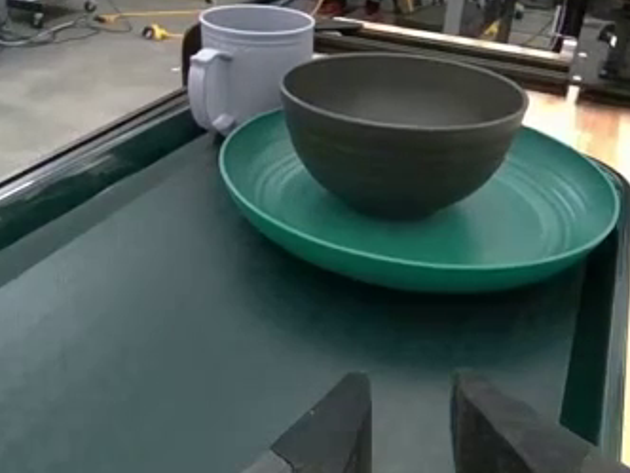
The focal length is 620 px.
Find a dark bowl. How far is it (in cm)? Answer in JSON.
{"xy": [384, 162], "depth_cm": 32.5}
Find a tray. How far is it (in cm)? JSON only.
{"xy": [59, 354], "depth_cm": 28.3}
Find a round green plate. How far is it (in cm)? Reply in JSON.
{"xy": [522, 228], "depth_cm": 40.1}
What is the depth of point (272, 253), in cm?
36.6
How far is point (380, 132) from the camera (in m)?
0.308
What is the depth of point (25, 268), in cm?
33.3
